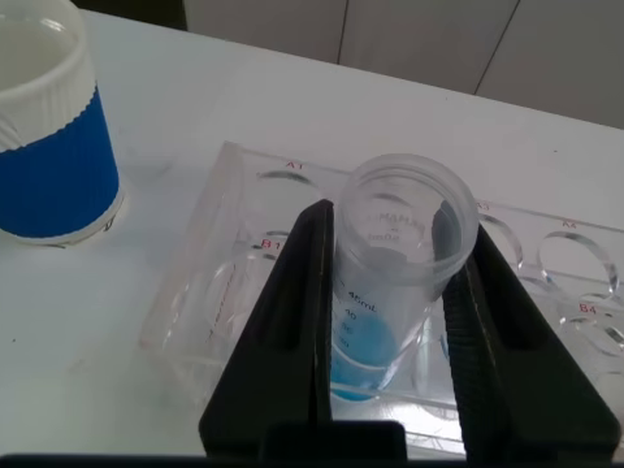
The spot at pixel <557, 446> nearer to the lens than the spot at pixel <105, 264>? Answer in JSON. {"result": true}
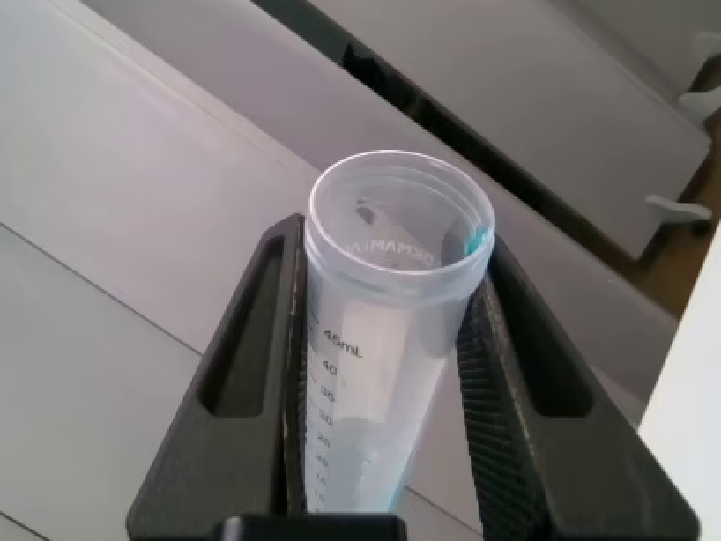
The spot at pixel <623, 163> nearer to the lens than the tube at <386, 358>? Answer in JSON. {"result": false}
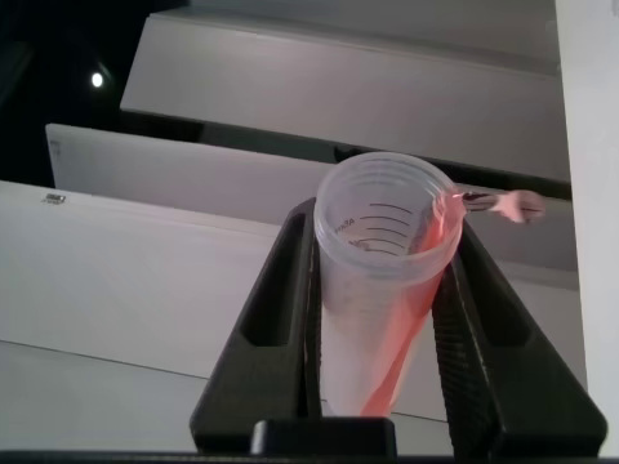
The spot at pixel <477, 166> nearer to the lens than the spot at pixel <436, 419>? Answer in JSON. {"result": false}
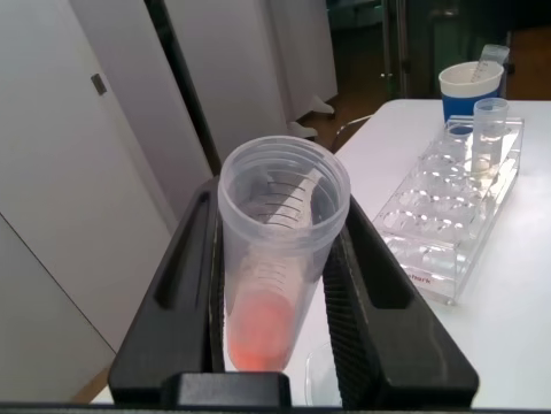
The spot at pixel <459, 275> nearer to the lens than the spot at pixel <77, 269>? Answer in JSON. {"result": true}
